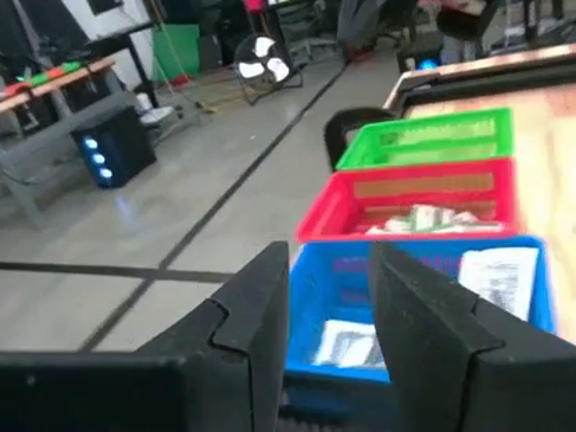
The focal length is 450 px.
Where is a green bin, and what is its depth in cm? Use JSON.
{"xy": [461, 135], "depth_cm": 47.0}
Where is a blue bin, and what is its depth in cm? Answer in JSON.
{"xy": [329, 274], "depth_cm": 33.2}
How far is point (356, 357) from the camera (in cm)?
27.7
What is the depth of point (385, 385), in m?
0.211
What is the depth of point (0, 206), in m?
3.594
